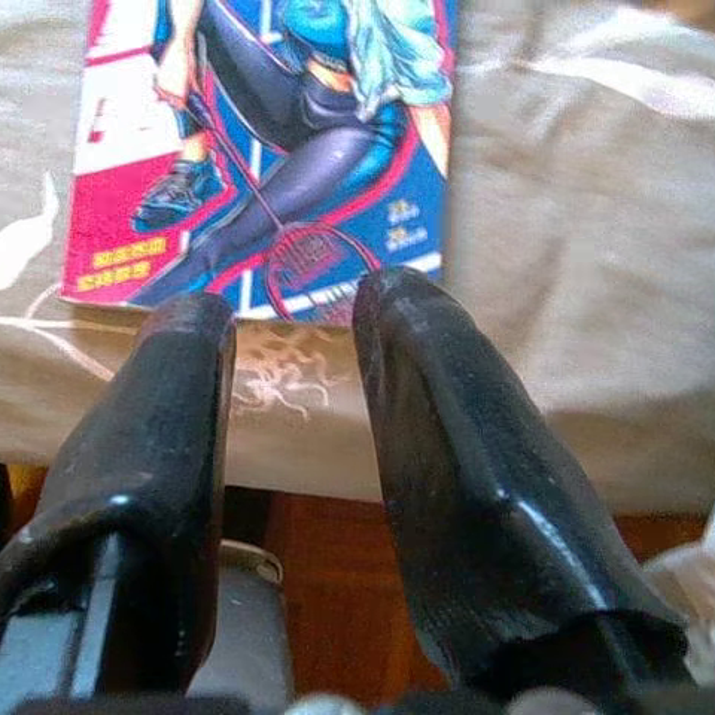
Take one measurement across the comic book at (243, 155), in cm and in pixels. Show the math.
Physical size ≈ 14.8 cm
Endpoints: (76, 147), (446, 165)
Apparent size = √((446 - 76)² + (165 - 147)²) = 370 px
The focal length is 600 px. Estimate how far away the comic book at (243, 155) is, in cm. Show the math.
Distance = focal length · physical size / apparent size = 600 · 14.8 / 370 = 24.0 cm
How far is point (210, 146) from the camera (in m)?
0.234
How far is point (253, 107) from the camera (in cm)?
23.3
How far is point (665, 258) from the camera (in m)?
0.239
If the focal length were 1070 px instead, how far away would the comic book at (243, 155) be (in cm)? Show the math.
Distance = focal length · physical size / apparent size = 1070 · 14.8 / 370 = 42.8 cm
